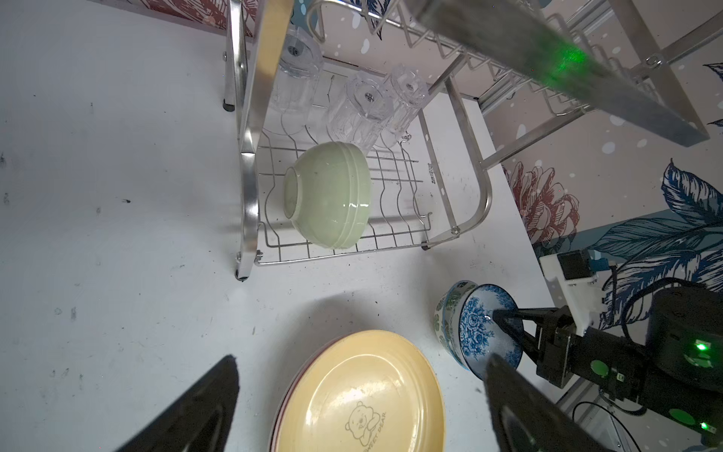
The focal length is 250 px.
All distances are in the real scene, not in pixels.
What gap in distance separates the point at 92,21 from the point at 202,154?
0.199 meters

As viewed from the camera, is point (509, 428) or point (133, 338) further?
point (133, 338)

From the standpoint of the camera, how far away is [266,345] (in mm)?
300

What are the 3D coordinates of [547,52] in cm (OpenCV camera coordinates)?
(5.2, -4.3, 7.0)

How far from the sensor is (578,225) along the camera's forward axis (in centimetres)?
62.7

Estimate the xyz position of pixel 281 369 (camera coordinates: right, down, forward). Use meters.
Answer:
(-0.093, 0.164, 0.300)

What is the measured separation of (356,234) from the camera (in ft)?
0.849

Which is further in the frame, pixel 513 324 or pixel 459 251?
pixel 459 251

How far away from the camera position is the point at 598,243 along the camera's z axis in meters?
0.597

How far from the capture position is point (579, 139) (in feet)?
2.005

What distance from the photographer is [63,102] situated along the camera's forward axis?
27.8 cm

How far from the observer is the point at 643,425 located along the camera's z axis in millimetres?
563

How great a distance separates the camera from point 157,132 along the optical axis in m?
0.313

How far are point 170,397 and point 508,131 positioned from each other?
2.973 ft

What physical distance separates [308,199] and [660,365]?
0.360 meters

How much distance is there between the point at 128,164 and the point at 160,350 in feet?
0.640

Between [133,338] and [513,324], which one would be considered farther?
[513,324]

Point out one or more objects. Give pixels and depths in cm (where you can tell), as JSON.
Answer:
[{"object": "steel wire dish rack", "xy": [249, 176]}, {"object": "pale green ceramic bowl", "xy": [328, 196], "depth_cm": 23.9}]
